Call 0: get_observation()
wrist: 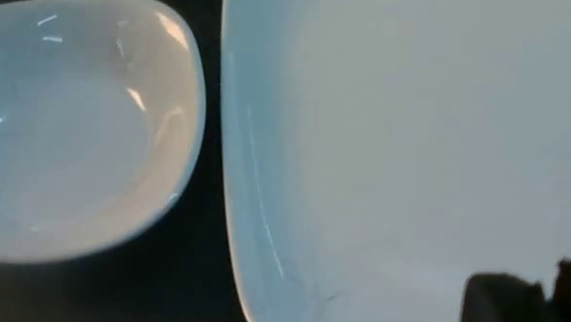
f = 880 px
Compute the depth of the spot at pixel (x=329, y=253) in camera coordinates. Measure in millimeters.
355
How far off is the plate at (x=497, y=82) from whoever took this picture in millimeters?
383
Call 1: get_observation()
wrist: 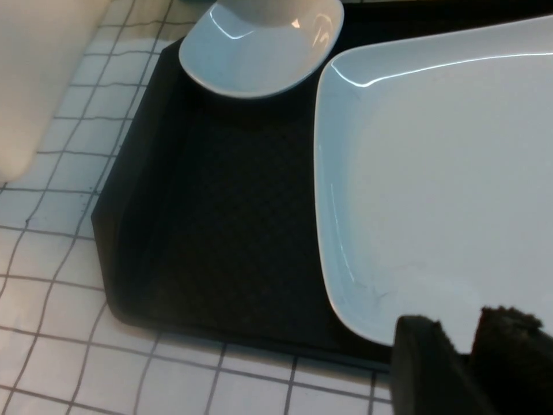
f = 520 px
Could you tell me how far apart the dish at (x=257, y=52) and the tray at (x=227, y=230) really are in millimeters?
177
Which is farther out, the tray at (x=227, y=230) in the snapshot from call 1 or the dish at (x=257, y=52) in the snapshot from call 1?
dish
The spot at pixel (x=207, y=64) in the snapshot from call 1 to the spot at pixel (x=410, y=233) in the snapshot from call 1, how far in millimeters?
227
